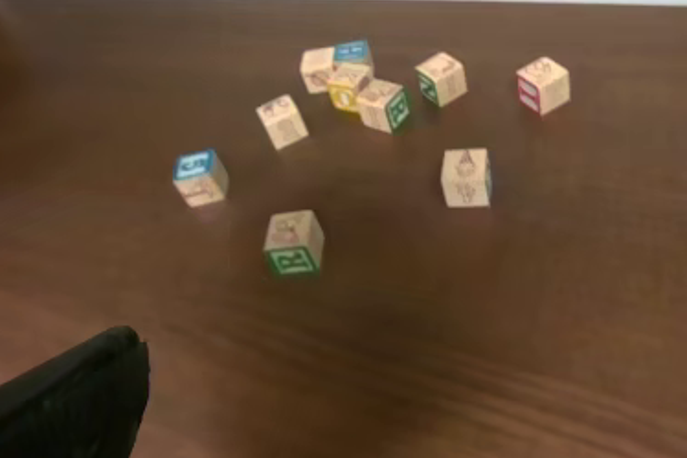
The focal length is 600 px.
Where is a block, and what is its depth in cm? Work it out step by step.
Pixel: (292, 247)
Endpoints: (291, 211), (296, 273)
Size in the image = √((296 − 291)² + (273 − 211)²) = 62 px
Real size ≈ 4.2 cm
Depth = focal length × real size / size in the image = 600 × 4.2 / 62 = 40.6 cm
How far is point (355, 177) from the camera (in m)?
0.472
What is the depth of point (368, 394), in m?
0.338
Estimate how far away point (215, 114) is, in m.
0.571
